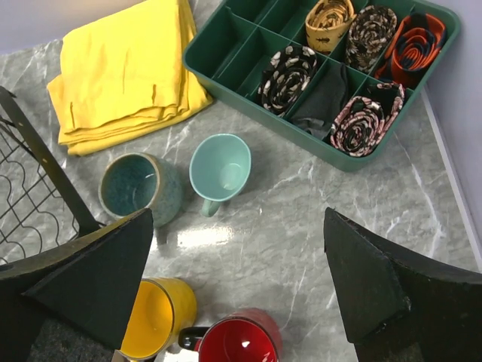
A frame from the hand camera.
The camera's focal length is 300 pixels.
Which one's closer to the fingers, the yellow cloth at <124, 87> or the red cup at <245, 335>?
The red cup
lateral offset of the yellow cup at <164, 309> from the gripper fingers? Measure in millimetres. Say it as you would aloud.
One hundred twelve millimetres to the left
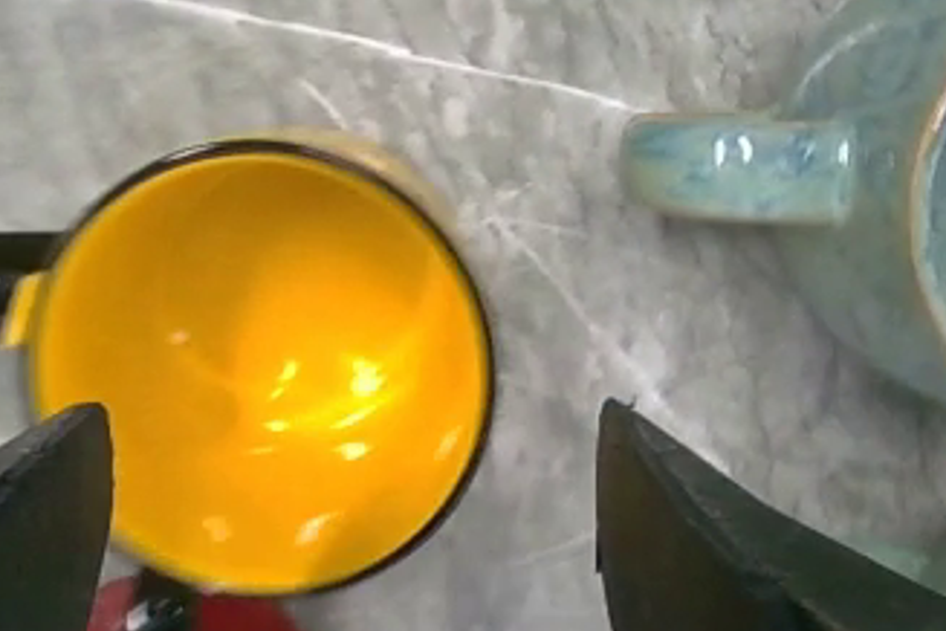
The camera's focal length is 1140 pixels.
lateral offset of the yellow cup at <264, 305> from the gripper fingers? Measure in millimetres. Say it as you would aloud.
Twenty-six millimetres to the left
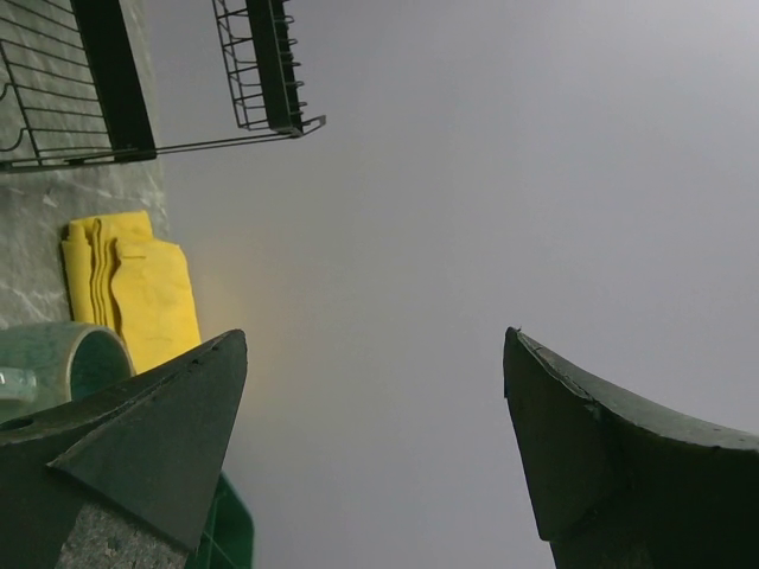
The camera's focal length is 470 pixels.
lateral offset of the teal cup at <53, 362> from the gripper fingers? Measure in millimetres. Say it as you would aloud.
Two hundred seventeen millimetres to the left
